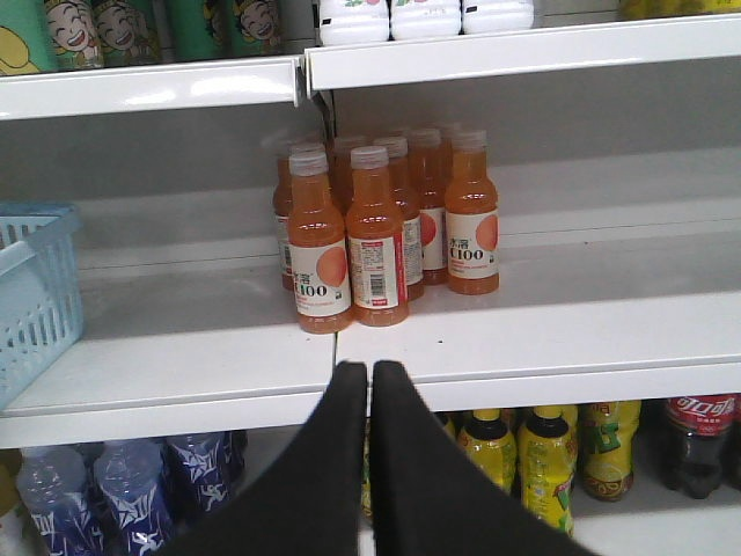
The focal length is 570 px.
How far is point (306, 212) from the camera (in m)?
0.603
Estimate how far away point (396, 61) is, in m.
0.431
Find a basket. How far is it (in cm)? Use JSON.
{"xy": [39, 292], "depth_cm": 61.6}
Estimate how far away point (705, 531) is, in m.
0.705
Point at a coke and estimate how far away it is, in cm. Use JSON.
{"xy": [698, 422], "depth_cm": 71.1}
